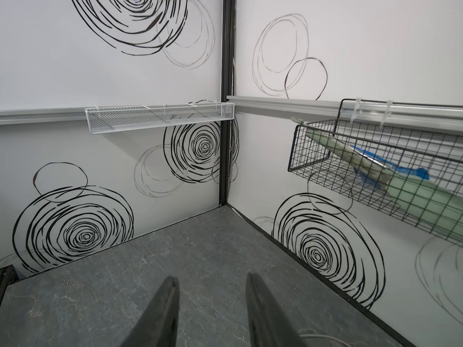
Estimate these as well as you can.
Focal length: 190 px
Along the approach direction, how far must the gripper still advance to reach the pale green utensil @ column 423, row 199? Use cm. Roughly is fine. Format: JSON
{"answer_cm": 13}
